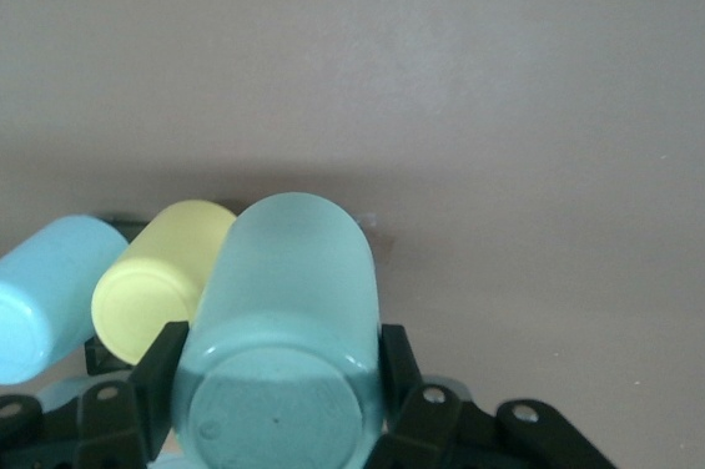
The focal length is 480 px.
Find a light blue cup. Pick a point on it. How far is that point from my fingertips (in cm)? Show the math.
Where the fingertips would meet: at (288, 347), depth ~ 16.4 cm
Light blue cup: at (19, 318), depth ~ 23.1 cm
Forward = object depth - fingertip depth = 23.1 - 16.4 = 6.7 cm
Right of the fingertips ~ -13.5 cm
Down from the fingertips ~ 1.1 cm
Distance = sqrt(forward**2 + right**2 + down**2) = sqrt(6.7**2 + (-13.5)**2 + 1.1**2) = 15.1 cm
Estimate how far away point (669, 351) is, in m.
0.382
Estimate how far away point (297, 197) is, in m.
0.198
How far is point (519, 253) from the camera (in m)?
0.379
